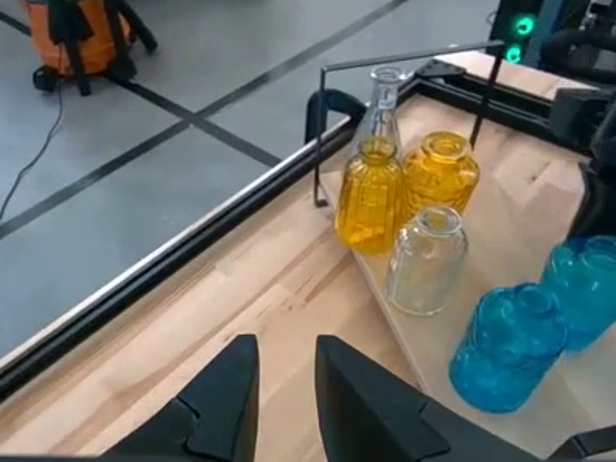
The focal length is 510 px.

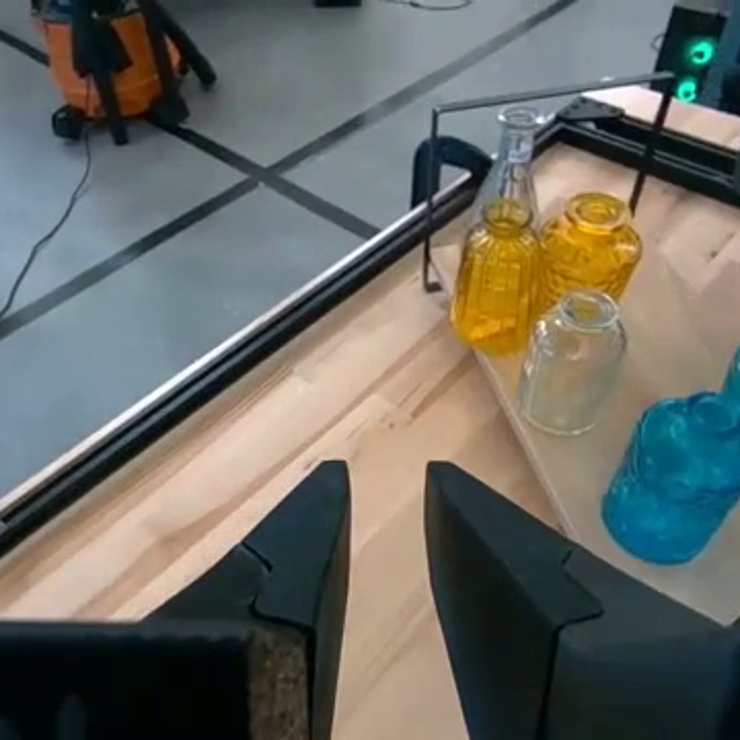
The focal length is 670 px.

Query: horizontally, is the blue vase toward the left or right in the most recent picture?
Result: right
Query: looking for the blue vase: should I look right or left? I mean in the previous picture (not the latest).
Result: right
